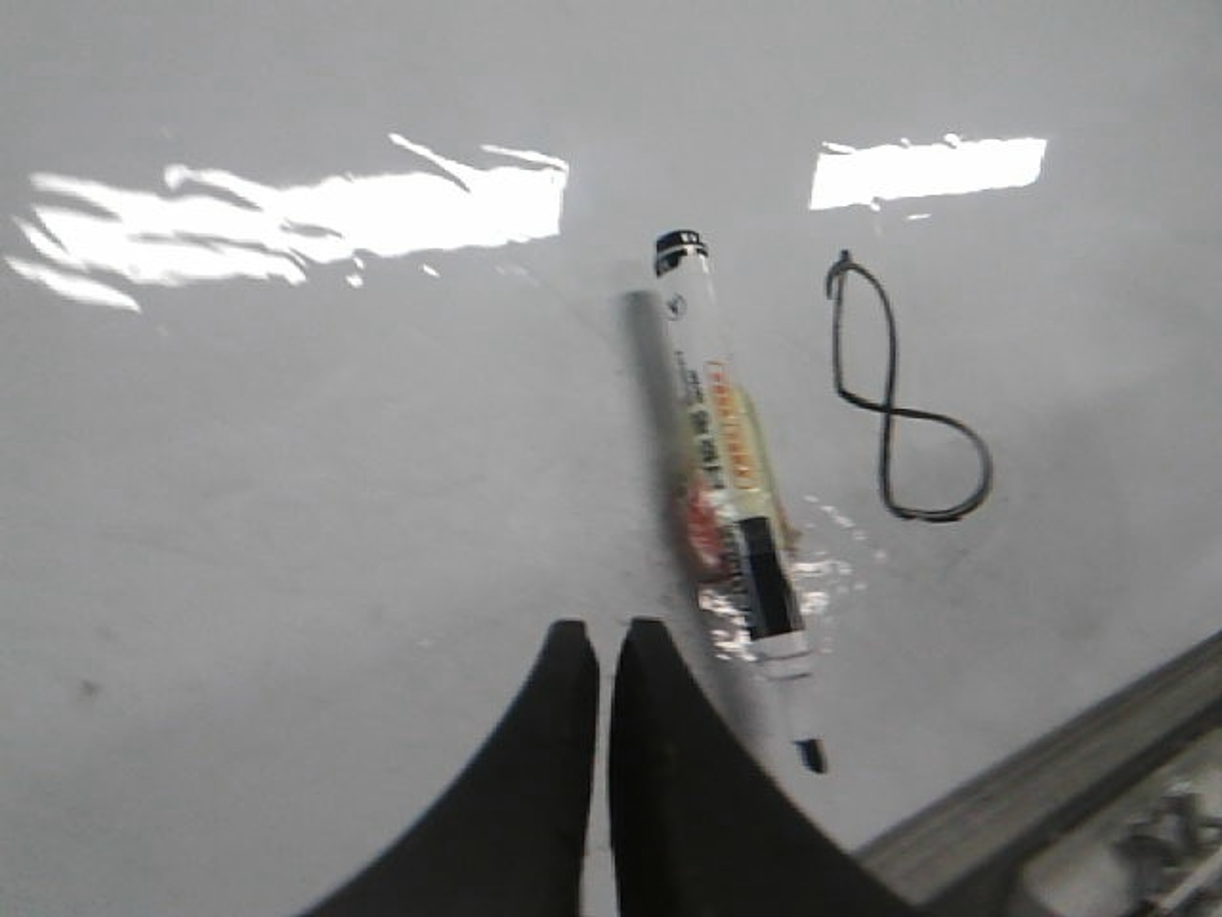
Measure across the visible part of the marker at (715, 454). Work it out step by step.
Real span ≈ 13.5 cm
Edge pixels: (654, 255), (812, 768)
Span in the image = √((812 - 654)² + (768 - 255)²) = 537 px
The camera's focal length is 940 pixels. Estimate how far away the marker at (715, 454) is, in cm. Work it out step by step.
Depth = focal length × real span / span in the image = 940 × 13.5 / 537 = 23.6 cm
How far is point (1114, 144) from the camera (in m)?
0.427
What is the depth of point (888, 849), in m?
0.231
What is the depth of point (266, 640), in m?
0.185
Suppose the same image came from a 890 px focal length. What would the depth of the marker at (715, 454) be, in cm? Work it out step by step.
Depth = focal length × real span / span in the image = 890 × 13.5 / 537 = 22.4 cm
